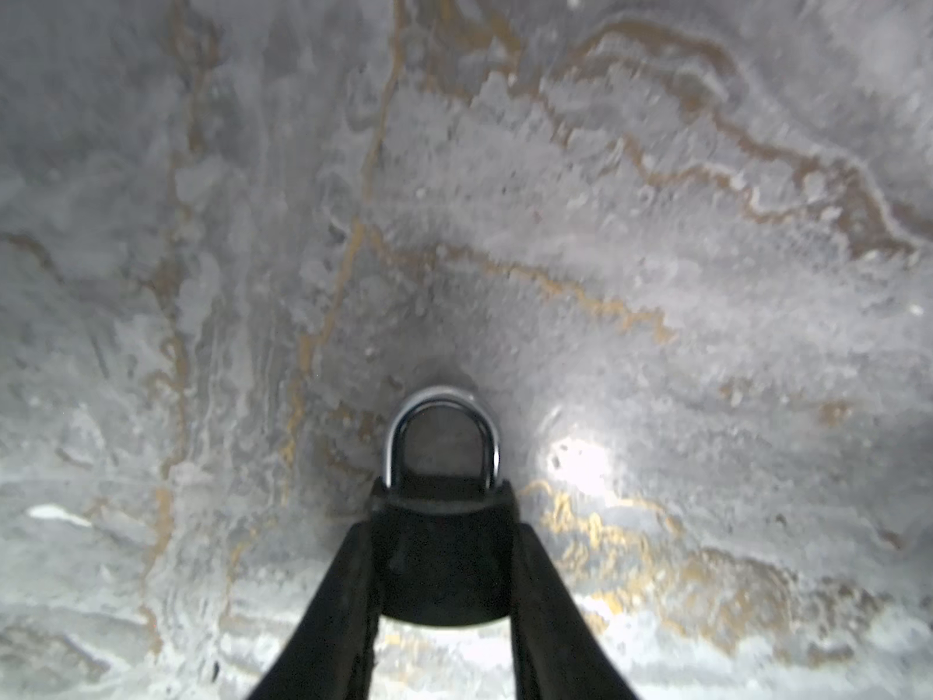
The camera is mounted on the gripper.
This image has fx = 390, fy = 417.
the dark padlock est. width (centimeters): 3.3
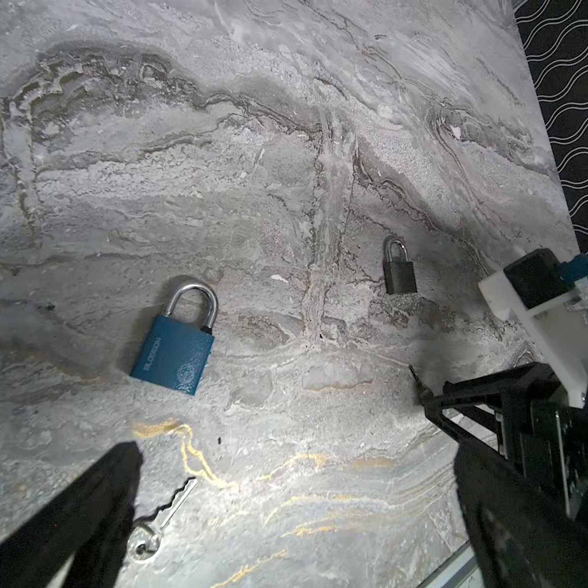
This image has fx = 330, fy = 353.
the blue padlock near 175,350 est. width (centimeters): 3.5
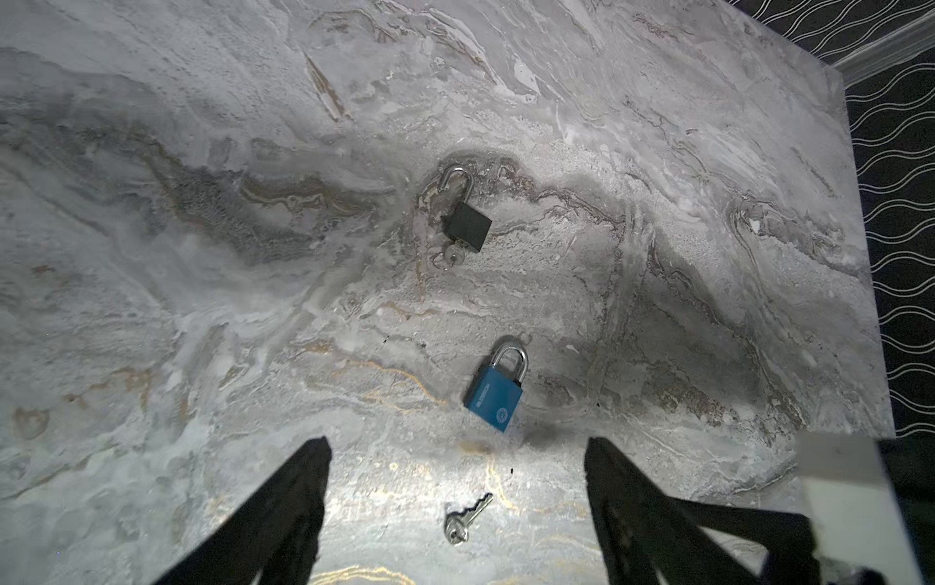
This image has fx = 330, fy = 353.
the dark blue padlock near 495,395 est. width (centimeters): 3.6
